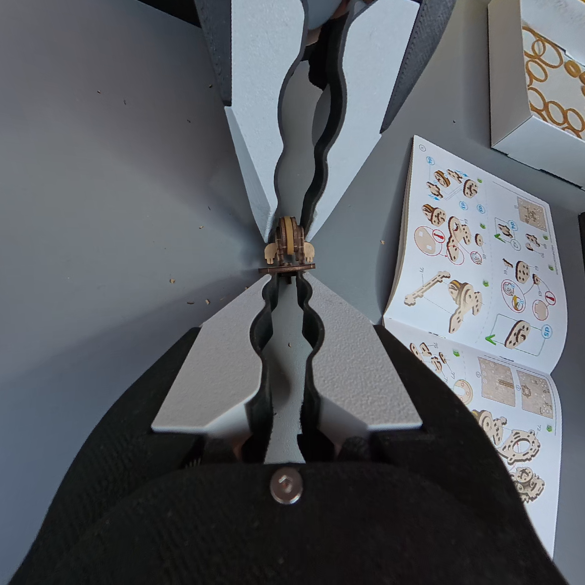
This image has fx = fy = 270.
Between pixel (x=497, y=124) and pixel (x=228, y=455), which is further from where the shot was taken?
pixel (x=497, y=124)
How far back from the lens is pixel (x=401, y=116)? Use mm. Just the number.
218
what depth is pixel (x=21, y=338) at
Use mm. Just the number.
119
